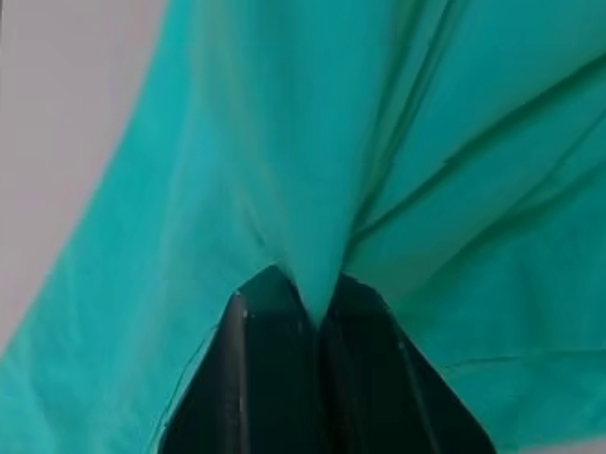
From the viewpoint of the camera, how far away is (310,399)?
69mm

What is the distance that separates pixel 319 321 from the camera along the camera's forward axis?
0.080 meters

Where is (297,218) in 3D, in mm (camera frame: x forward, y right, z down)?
(87, -1, -1)

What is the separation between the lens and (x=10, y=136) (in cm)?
24.3

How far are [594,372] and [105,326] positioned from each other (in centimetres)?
10.9

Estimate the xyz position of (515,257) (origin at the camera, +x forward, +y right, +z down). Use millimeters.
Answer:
(148, 41, 6)

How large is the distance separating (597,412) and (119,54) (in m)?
0.177

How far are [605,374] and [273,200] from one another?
0.300ft

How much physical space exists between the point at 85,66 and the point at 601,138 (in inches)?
6.52

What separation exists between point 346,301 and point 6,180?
19.1 cm

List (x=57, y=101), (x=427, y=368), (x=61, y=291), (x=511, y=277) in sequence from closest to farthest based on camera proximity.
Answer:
(x=427, y=368)
(x=511, y=277)
(x=61, y=291)
(x=57, y=101)

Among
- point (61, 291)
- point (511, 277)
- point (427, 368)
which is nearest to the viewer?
point (427, 368)

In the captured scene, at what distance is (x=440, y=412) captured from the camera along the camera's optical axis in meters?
0.070

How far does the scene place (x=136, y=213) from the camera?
0.574 feet

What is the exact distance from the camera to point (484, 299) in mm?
147

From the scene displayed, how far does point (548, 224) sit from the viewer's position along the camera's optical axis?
5.85 inches

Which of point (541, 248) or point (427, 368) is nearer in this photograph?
point (427, 368)

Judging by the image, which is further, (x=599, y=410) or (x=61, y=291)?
(x=61, y=291)

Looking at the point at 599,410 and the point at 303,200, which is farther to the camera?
the point at 599,410

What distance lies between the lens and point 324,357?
77 mm

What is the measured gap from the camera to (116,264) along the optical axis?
17.6cm

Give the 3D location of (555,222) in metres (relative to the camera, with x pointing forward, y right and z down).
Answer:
(0.149, 0.049, -0.001)

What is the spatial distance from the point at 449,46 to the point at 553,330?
0.198 ft
